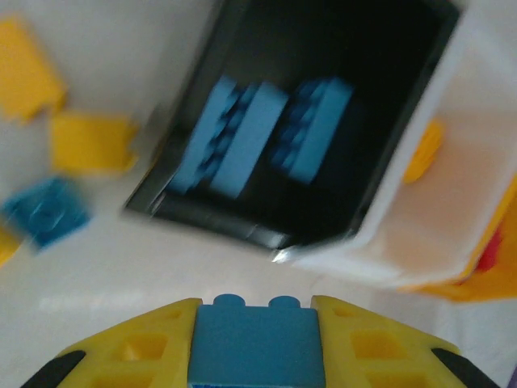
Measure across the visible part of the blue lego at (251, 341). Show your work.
Real size: about 2.8 cm
Opposite edges: (192, 341), (320, 341)
Size in the image = 320 - 192 = 128 px
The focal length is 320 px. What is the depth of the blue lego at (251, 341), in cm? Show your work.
Depth = focal length * real size / size in the image = 320 * 2.8 / 128 = 7.0 cm
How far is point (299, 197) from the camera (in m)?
0.222
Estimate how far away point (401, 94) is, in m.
0.178
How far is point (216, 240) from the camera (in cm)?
23.8
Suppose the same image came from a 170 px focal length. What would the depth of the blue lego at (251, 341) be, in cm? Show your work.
Depth = focal length * real size / size in the image = 170 * 2.8 / 128 = 3.7 cm
